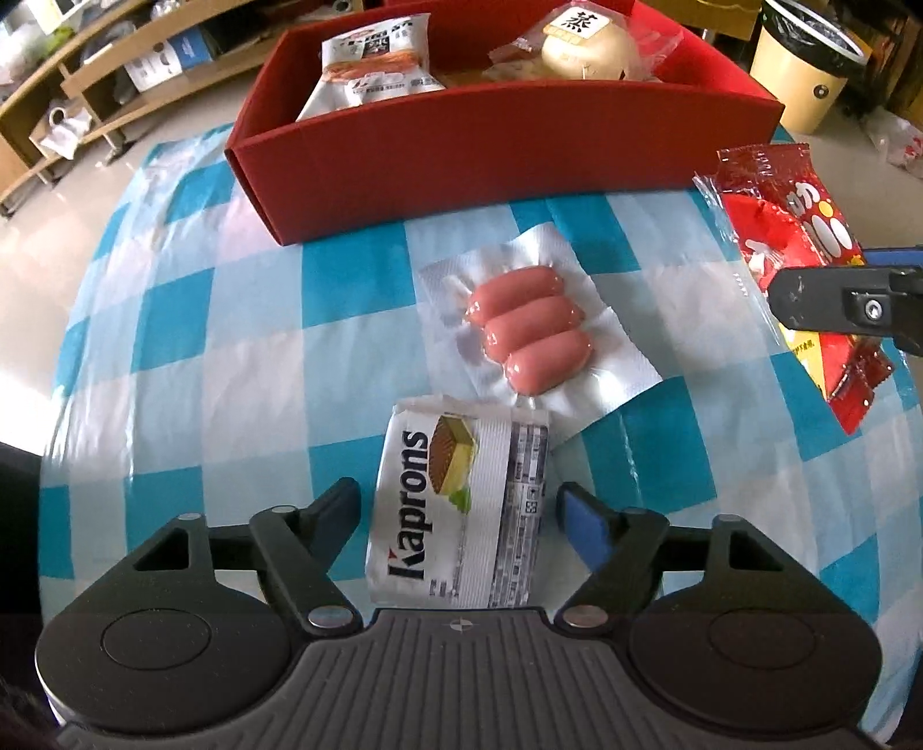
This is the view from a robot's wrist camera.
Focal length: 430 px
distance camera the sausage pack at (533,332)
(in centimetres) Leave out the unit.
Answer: 16.5
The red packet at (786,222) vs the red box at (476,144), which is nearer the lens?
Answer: red packet
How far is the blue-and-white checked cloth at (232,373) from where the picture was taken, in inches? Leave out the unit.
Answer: 7.2
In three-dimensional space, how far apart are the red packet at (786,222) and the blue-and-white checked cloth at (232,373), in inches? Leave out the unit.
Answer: 9.0
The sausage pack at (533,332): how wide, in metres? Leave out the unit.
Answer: 0.067
